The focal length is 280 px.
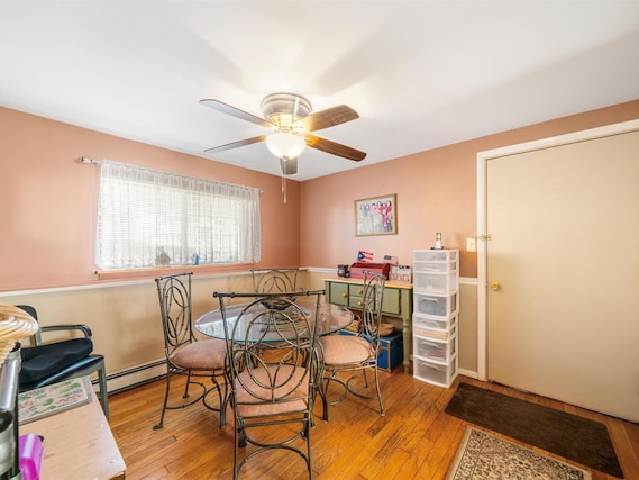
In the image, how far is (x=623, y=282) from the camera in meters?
2.12

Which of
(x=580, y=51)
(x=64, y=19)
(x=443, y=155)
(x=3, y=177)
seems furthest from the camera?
(x=443, y=155)

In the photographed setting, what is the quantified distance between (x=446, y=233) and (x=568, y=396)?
5.39 ft

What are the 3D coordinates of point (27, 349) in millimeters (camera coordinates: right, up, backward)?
(-2134, -795, -2048)

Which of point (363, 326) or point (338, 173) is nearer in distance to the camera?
point (363, 326)

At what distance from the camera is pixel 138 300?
106 inches

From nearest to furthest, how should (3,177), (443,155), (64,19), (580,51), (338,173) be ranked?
(64,19), (580,51), (3,177), (443,155), (338,173)

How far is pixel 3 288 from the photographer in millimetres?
2081

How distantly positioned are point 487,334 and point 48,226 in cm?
393

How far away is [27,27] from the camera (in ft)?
4.52

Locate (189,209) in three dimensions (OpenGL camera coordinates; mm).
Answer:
(-1438, 335, -3108)

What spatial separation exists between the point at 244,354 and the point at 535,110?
9.03 ft

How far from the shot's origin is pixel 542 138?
7.93ft

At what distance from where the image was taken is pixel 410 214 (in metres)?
3.26

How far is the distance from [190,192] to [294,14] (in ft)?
7.55

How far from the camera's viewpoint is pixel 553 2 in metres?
1.26

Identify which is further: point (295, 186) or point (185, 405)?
point (295, 186)

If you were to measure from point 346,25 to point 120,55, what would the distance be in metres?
1.26

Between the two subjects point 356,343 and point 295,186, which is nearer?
point 356,343

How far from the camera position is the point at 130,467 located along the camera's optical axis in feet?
5.43

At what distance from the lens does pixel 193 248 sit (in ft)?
10.3

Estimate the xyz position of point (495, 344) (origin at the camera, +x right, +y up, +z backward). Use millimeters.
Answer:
(1633, -968, -2647)

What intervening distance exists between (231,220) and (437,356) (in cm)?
271
